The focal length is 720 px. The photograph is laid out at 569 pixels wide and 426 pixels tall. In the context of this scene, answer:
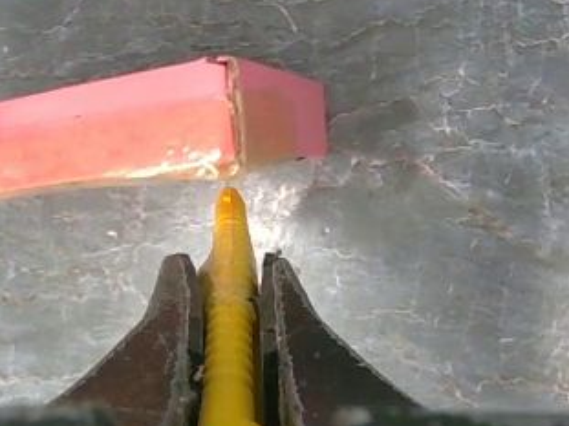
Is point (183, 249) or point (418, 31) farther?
point (183, 249)

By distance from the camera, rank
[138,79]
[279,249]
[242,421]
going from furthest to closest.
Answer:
[279,249]
[138,79]
[242,421]

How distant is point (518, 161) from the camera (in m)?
0.220

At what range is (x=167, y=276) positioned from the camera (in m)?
0.132

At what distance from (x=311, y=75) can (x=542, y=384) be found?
0.395 ft

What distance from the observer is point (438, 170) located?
227 millimetres

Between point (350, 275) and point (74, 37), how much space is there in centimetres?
13.7

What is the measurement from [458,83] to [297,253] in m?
0.076

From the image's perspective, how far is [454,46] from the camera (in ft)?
0.737

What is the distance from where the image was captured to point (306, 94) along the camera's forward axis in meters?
0.216

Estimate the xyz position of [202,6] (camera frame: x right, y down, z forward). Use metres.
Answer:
(-0.029, -0.073, 0.251)

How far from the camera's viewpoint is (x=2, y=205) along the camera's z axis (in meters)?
0.280

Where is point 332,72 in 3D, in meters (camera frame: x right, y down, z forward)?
(0.016, -0.047, 0.237)

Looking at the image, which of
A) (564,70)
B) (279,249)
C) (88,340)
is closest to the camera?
(564,70)

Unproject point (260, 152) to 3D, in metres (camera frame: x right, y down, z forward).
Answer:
(-0.006, -0.015, 0.175)

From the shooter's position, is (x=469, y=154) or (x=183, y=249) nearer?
(x=469, y=154)

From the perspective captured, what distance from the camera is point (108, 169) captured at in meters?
0.169

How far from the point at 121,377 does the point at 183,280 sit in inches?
1.70

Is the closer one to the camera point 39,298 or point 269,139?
point 269,139

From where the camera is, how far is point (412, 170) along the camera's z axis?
23.0 centimetres

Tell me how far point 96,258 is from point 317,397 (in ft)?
0.658

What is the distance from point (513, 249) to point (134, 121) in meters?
0.122

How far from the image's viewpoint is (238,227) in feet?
0.535
